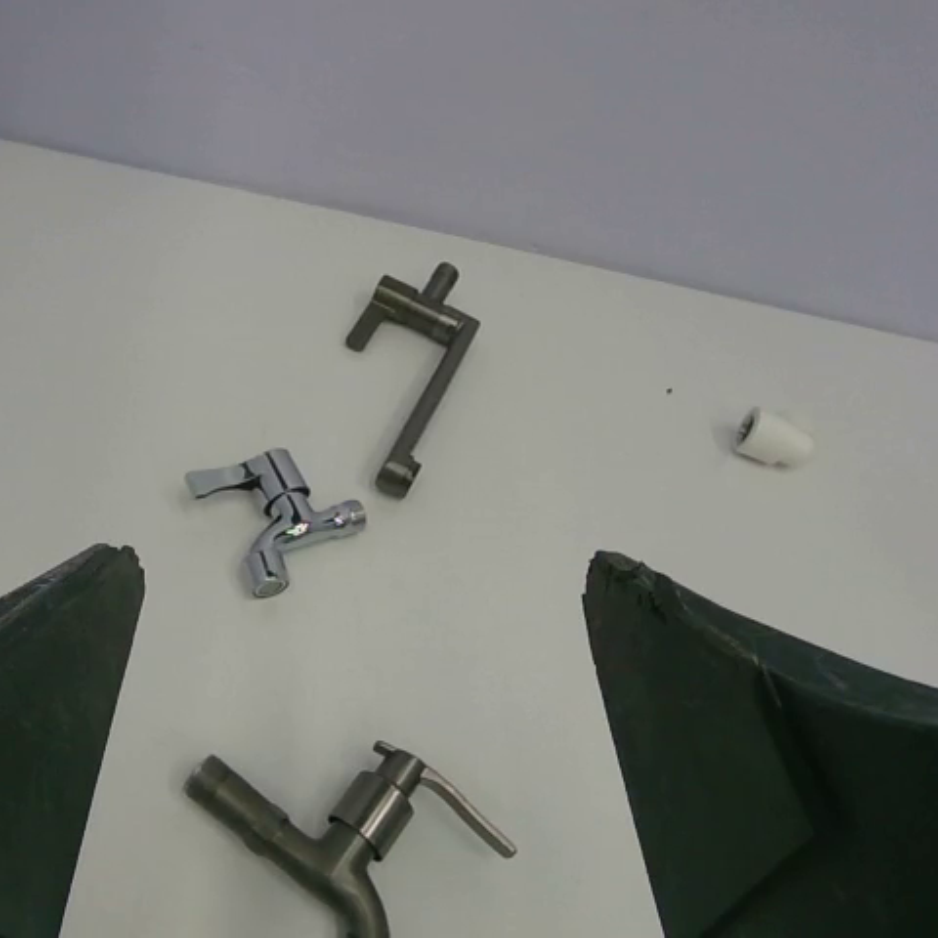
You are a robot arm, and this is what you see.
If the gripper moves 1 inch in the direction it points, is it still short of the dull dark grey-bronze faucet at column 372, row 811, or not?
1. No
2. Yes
1.
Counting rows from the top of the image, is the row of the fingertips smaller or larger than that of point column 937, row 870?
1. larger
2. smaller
2.
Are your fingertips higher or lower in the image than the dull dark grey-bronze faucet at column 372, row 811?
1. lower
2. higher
2.
